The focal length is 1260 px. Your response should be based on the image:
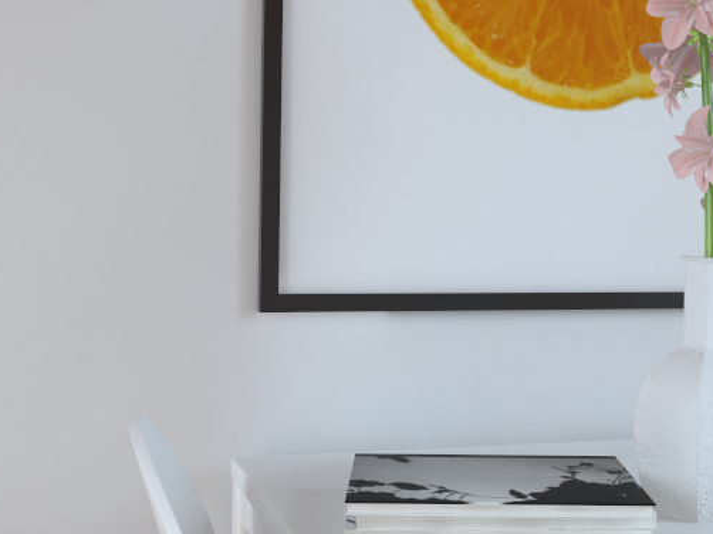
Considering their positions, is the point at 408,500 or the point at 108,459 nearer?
the point at 408,500

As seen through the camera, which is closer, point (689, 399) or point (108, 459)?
point (689, 399)

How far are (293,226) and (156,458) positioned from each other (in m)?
0.41

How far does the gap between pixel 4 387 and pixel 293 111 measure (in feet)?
1.44

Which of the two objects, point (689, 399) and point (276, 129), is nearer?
point (689, 399)

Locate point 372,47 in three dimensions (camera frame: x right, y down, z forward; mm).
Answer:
(19, -258, 1474)

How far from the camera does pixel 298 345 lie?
4.85 ft

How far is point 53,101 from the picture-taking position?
1.40 meters

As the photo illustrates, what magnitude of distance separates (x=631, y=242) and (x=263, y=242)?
0.47 meters

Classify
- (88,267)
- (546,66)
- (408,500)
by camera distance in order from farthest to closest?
(546,66)
(88,267)
(408,500)

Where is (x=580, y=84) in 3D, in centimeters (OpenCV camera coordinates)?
(28, -23, 154)

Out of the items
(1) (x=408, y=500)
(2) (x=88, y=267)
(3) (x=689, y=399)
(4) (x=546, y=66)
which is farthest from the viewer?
(4) (x=546, y=66)

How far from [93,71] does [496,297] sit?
0.54m

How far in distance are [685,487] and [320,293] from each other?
1.67ft

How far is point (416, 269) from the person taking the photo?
4.92ft

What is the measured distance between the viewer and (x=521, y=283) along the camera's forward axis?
5.03 feet

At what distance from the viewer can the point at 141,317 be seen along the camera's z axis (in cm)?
143

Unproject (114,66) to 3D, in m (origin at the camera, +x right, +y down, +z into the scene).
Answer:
(-0.27, -0.22, 1.42)

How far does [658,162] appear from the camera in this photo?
157 cm

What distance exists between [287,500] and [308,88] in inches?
19.3

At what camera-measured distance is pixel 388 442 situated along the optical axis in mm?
1511

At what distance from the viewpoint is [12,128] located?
1.39 metres

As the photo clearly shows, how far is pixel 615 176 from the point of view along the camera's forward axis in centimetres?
156
